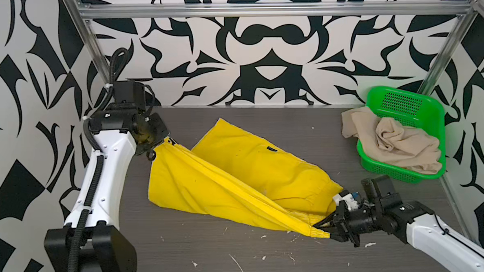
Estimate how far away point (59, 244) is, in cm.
42.3
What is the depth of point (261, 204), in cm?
78.0
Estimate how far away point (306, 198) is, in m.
0.966
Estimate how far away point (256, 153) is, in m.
1.092
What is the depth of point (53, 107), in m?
0.862
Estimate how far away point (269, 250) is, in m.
0.875
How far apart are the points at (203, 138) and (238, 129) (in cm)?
13.5
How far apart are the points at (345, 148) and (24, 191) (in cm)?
97.9
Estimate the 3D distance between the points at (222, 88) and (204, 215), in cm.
51.8
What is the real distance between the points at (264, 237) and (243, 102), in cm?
59.2
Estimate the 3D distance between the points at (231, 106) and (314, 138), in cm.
37.4
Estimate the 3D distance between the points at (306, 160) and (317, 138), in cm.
11.0
